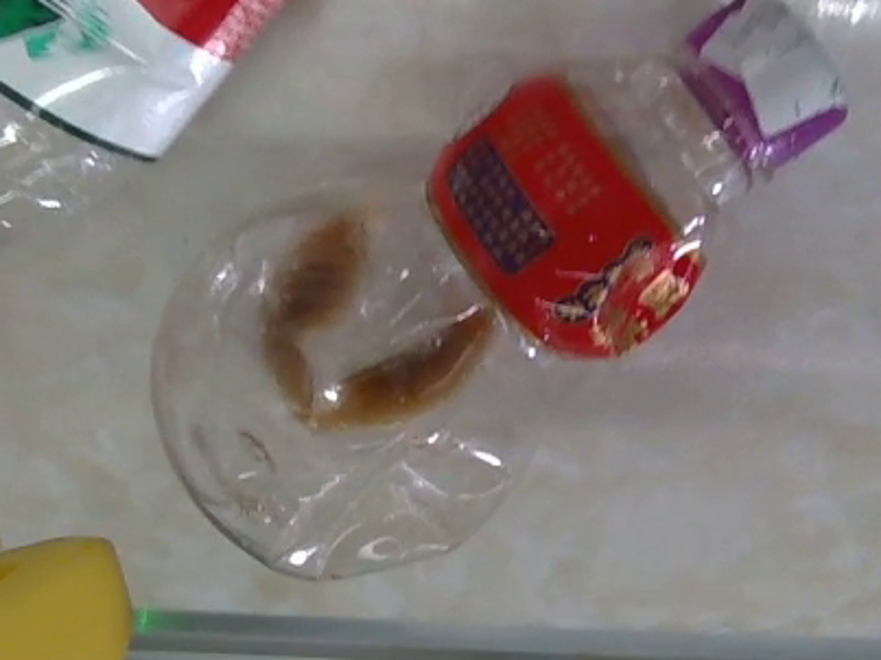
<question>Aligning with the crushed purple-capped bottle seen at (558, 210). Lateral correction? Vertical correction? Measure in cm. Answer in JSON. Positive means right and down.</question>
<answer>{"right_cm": 0.1, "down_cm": -1.7}</answer>
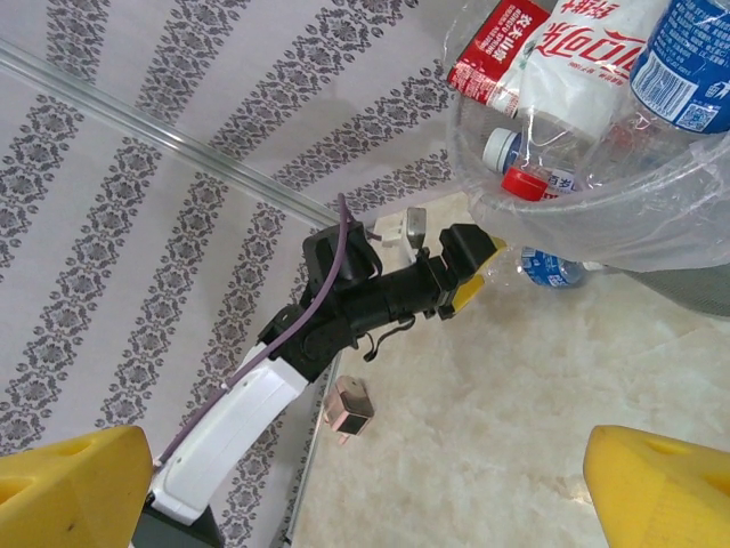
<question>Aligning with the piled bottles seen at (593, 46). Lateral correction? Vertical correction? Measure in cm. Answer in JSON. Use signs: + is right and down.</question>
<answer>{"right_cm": 13.5, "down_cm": -8.2}</answer>
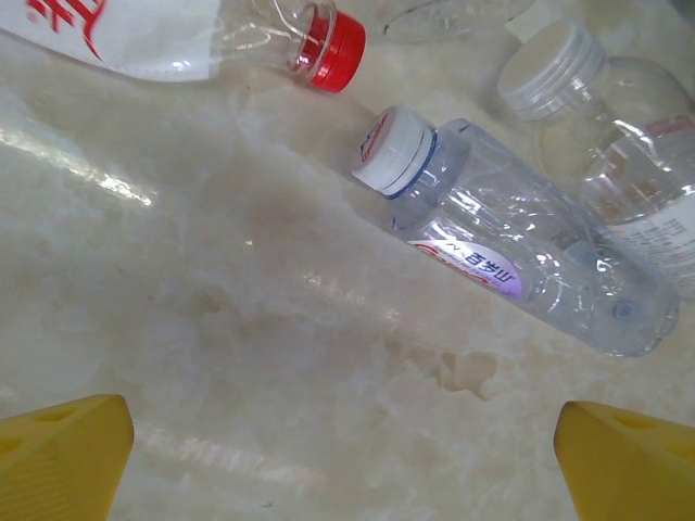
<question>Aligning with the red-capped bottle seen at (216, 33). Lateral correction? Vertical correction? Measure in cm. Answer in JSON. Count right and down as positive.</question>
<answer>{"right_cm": -4.3, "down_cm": -7.9}</answer>
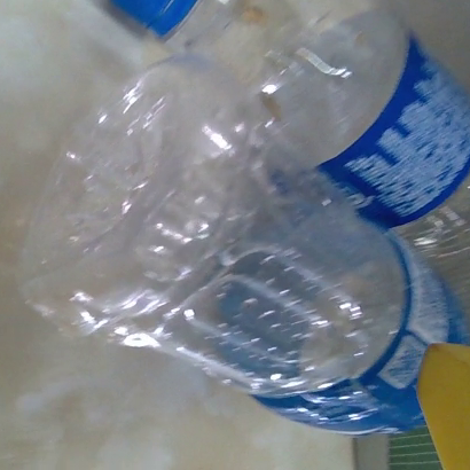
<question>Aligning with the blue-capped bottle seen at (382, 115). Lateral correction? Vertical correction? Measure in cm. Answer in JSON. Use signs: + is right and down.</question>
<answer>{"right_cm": 4.9, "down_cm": -4.0}</answer>
